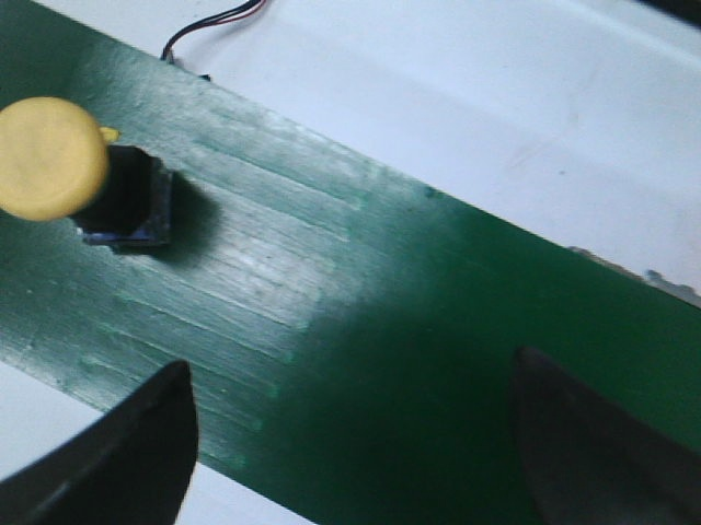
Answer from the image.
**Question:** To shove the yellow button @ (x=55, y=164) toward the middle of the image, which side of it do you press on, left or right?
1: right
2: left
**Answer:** 2

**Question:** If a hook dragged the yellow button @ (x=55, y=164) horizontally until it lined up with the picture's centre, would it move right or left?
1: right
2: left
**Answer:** 1

